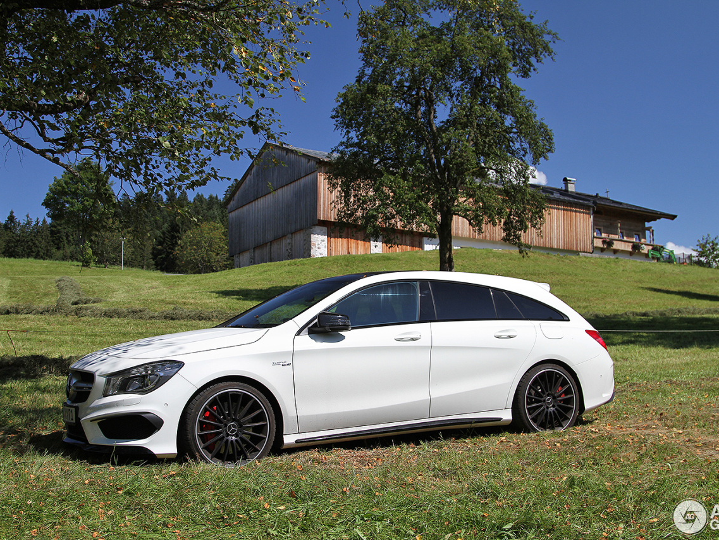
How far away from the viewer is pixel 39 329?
14.9 metres

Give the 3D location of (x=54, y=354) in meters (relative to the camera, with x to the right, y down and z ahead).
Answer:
(-5.71, 1.58, 10.69)

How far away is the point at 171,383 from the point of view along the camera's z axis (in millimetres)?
4471

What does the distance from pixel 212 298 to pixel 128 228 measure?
15.7 metres

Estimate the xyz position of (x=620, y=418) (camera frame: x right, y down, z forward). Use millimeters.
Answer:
(2891, 1637, 6319)

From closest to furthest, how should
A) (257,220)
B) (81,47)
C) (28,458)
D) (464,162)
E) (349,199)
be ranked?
(28,458) → (81,47) → (464,162) → (349,199) → (257,220)

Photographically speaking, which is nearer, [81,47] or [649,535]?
[649,535]

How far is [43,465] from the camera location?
433cm

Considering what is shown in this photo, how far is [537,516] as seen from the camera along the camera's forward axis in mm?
3309

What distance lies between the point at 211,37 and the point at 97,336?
28.5ft

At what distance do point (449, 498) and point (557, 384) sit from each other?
2.71 m

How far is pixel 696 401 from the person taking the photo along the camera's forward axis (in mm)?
7106

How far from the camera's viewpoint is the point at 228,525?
3.33 metres

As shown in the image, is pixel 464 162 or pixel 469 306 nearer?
pixel 469 306

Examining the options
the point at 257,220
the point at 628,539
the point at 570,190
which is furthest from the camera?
the point at 570,190

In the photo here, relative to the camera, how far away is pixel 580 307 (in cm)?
2622

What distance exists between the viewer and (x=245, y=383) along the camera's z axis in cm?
470

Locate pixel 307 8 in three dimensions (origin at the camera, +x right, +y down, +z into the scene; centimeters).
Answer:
(-85, -424, 928)

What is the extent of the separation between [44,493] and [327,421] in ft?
7.09

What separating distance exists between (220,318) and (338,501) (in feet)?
50.8

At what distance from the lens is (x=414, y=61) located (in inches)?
909

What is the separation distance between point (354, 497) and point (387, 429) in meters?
1.47

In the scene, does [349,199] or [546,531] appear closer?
[546,531]
